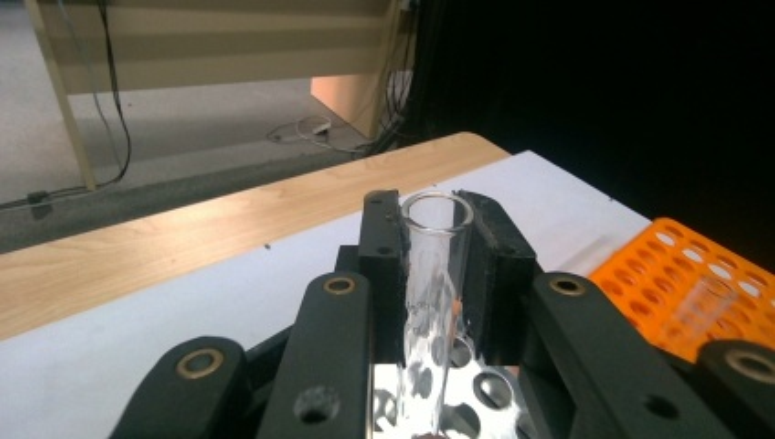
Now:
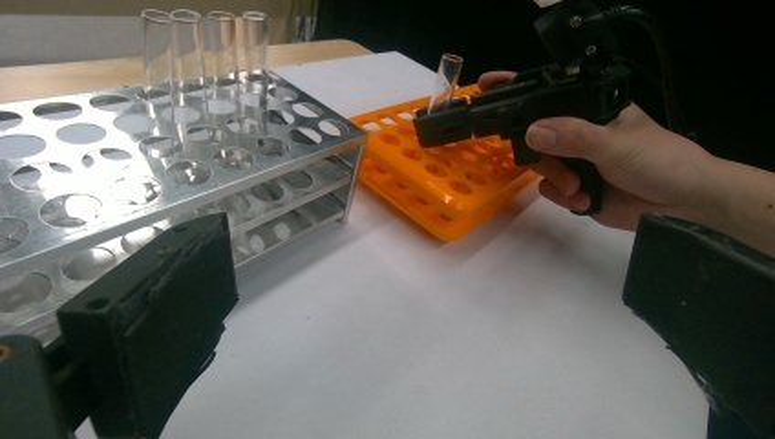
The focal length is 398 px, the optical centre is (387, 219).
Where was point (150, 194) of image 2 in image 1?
out of view
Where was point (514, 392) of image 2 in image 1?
out of view
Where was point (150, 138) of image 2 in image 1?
out of view
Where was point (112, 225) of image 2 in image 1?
out of view
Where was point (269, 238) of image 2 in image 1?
out of view
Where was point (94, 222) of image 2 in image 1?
out of view
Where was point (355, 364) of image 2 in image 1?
out of view
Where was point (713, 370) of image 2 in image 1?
on the gripper
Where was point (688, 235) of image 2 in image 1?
on the gripper
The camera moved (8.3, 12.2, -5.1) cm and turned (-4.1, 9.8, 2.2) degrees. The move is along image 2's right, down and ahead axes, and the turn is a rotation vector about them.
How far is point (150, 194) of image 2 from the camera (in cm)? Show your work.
Same point in image 1: out of view, so can't triangulate
Estimated depth ≈ 16.5 cm
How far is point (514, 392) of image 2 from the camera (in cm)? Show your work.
Same point in image 1: out of view, so can't triangulate
Estimated depth ≈ 22.3 cm
